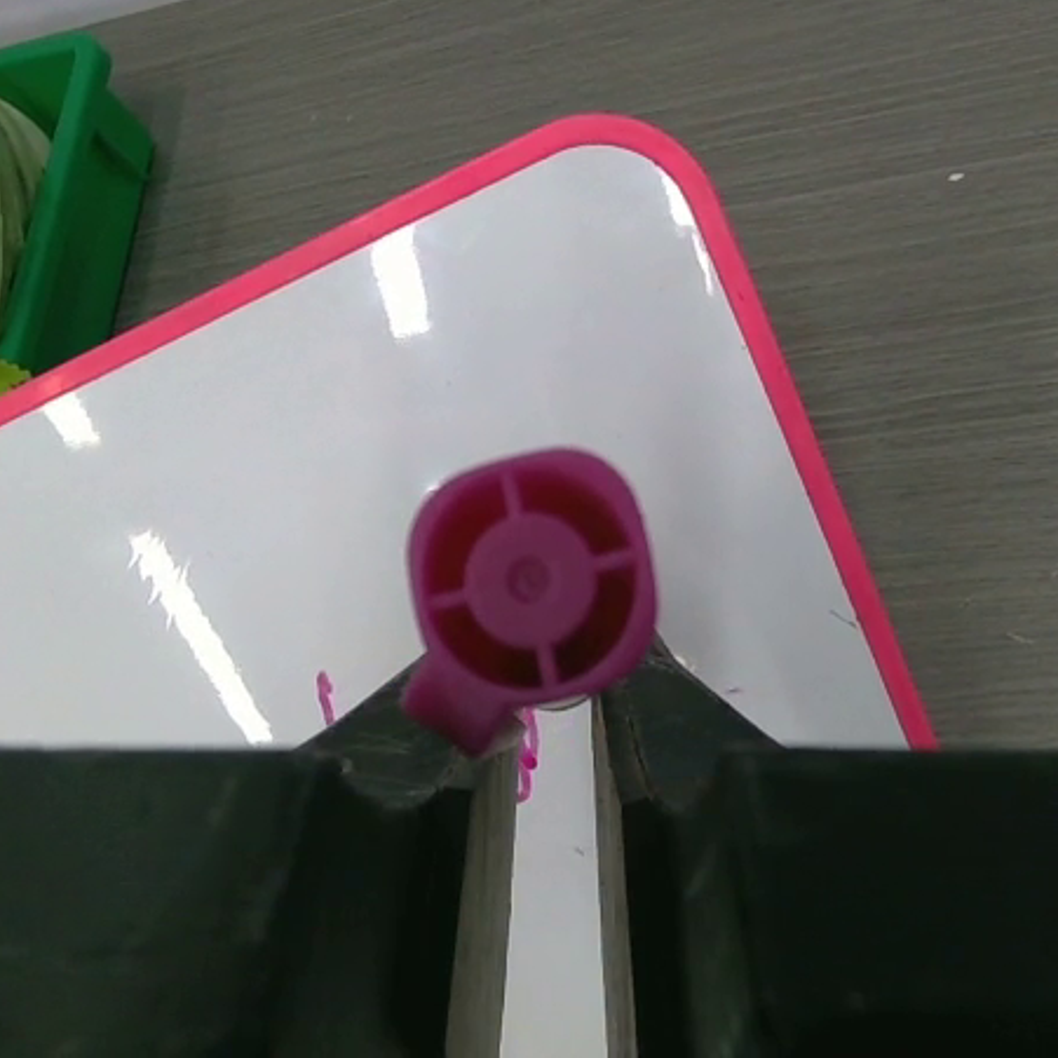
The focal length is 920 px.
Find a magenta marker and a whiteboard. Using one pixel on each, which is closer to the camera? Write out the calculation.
Magenta marker: pixel (531, 566), depth ≈ 6.9 cm
Whiteboard: pixel (130, 554), depth ≈ 20.1 cm
Depths: 6.9 < 20.1
Answer: magenta marker
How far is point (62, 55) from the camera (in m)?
0.43
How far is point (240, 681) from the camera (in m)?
0.20
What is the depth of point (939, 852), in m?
0.03
